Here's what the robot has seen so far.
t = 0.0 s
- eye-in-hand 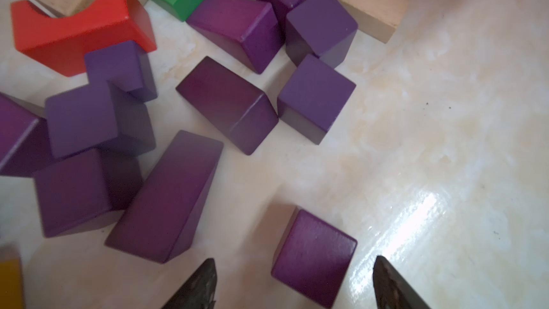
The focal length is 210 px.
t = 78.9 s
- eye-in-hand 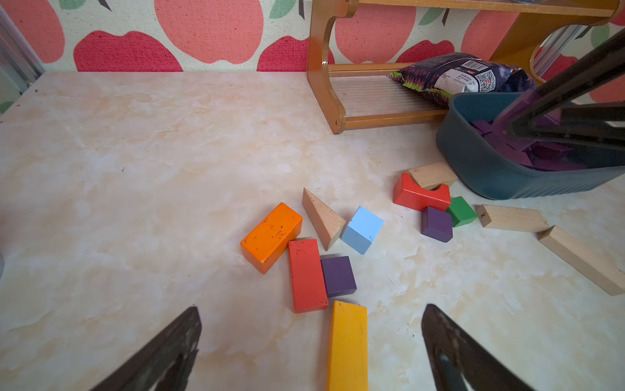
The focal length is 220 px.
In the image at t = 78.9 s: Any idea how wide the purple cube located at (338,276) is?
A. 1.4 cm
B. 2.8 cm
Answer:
B. 2.8 cm
